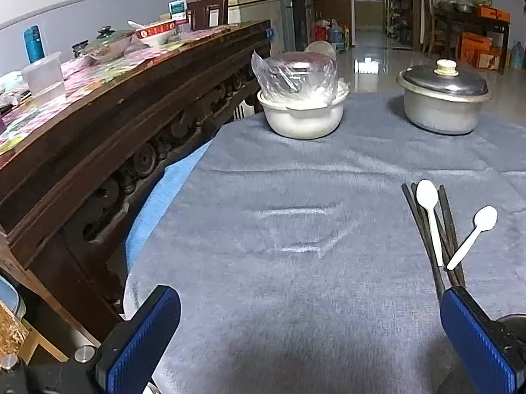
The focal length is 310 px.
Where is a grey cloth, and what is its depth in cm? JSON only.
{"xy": [309, 352], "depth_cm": 26.9}
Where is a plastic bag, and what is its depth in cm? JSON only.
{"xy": [293, 79], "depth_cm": 51.7}
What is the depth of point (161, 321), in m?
0.093
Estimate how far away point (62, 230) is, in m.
0.298
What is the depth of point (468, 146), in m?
0.552
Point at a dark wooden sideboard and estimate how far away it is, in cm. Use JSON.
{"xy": [51, 207], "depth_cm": 27.6}
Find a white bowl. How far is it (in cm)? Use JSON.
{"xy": [318, 122], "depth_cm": 56.3}
